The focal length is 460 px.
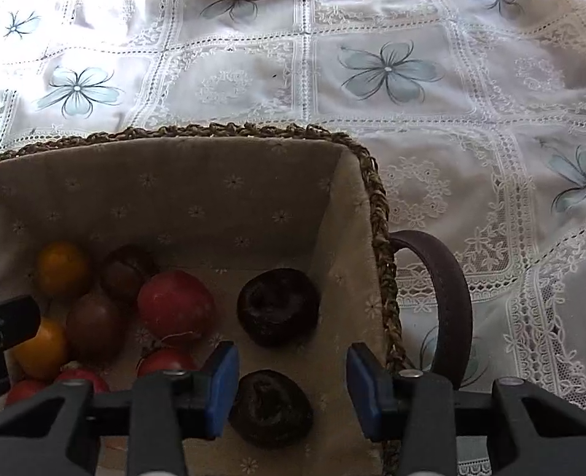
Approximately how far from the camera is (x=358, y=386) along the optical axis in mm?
107

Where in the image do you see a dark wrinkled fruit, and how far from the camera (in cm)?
[273,407], 22.4 cm

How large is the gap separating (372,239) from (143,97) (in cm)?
26.9

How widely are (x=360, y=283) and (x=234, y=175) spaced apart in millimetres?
85

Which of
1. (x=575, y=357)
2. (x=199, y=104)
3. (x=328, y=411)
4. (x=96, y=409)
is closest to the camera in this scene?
(x=96, y=409)

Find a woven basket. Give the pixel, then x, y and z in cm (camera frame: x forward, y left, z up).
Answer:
[173,136], at (21.7, 5.9, 5.0)

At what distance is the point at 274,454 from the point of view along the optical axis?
0.226m

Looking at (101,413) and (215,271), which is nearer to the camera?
(101,413)

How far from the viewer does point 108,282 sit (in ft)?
0.836

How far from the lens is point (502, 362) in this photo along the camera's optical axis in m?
0.198

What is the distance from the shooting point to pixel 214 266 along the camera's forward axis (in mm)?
274

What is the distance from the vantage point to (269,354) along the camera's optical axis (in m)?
0.251

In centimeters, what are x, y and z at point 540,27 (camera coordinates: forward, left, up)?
(35.6, -23.3, 19.9)

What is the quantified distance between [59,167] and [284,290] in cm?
14.2

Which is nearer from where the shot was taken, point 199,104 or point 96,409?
point 96,409

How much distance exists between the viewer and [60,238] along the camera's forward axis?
0.262 meters

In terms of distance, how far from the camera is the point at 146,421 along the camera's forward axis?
0.072 m

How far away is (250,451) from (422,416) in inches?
7.08

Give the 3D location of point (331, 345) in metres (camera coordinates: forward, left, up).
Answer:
(0.220, -0.019, -0.053)
